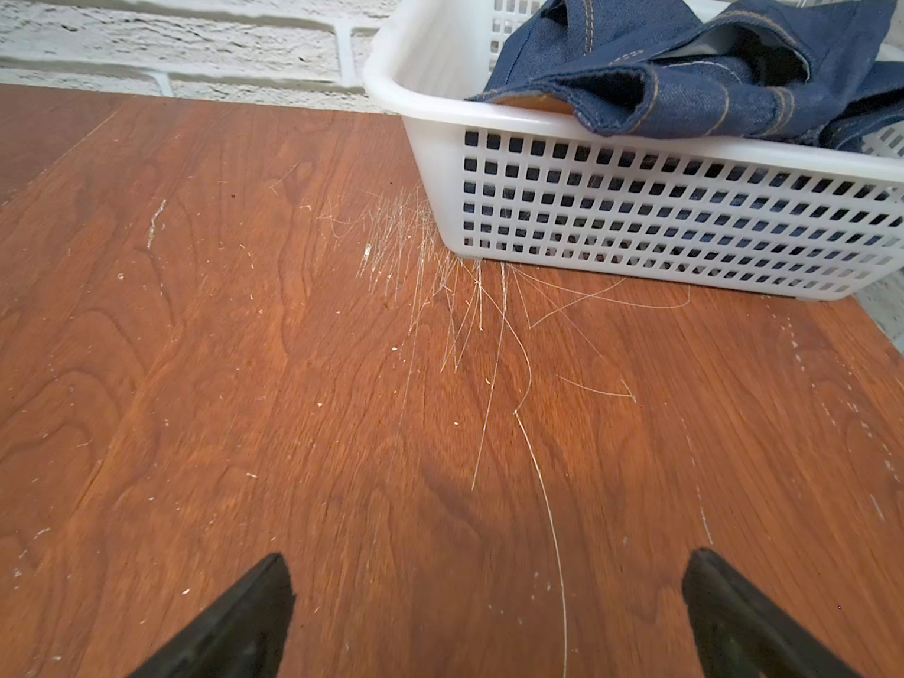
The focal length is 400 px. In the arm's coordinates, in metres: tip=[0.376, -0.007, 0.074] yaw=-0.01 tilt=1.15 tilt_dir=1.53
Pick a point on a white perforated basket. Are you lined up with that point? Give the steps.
White perforated basket: pixel (729, 212)
Where the gripper would land if lowered straight down: (478, 615)
Offset right in the picture ≈ 0.130 m
Offset up in the picture ≈ 0.165 m
Picture right, in the arm's axes = (cos(yaw), sin(yaw)) = (cos(-0.01), sin(-0.01)) = (1.000, -0.010)
Picture up, in the arm's axes = (-sin(yaw), cos(yaw)) = (0.010, 1.000)
Move = offset right × picture right + offset up × picture up = 0.130 × (1.000, -0.010) + 0.165 × (0.010, 1.000) = (0.132, 0.164) m
New position = tip + move = (0.376, -0.007) + (0.132, 0.164) = (0.508, 0.157) m
Length of the move = √(0.132² + 0.164²) = 0.211 m
Lined up (within 0.02 m)? 0.211 ≥ 0.02, so no
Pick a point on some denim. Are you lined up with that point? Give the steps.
Denim: pixel (776, 72)
Where the gripper would land if lowered straight down: (478, 615)
Offset right in the picture ≈ 0.149 m
Offset up in the picture ≈ 0.212 m
Picture right, in the arm's axes = (cos(yaw), sin(yaw)) = (cos(-0.01), sin(-0.01)) = (1.000, -0.010)
Picture up, in the arm's axes = (-sin(yaw), cos(yaw)) = (0.010, 1.000)
Move = offset right × picture right + offset up × picture up = 0.149 × (1.000, -0.010) + 0.212 × (0.010, 1.000) = (0.151, 0.211) m
New position = tip + move = (0.376, -0.007) + (0.151, 0.211) = (0.527, 0.204) m
Length of the move = √(0.151² + 0.211²) = 0.259 m
Lined up (within 0.02 m)? 0.259 ≥ 0.02, so no
